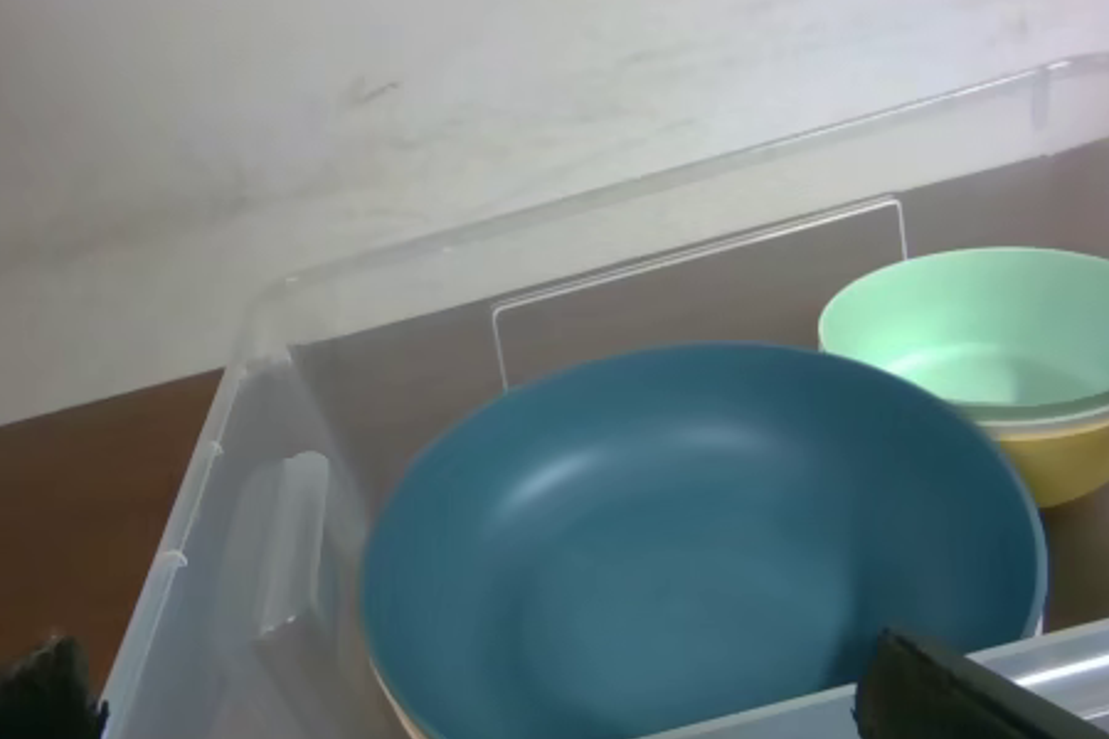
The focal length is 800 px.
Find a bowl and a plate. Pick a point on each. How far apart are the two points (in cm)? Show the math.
Bowl: pixel (989, 336), depth ≈ 36.0 cm
Plate: pixel (683, 560), depth ≈ 29.6 cm
Offset across the image ≈ 17.8 cm
Depth offset = 36.0 - 29.6 = 6.4 cm
Total distance = √(offset across the image² + depth offset²) = √(17.8² + 6.4²) = 18.9 cm
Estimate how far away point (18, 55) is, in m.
0.541
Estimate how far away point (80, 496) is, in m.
0.530
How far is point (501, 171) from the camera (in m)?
0.586
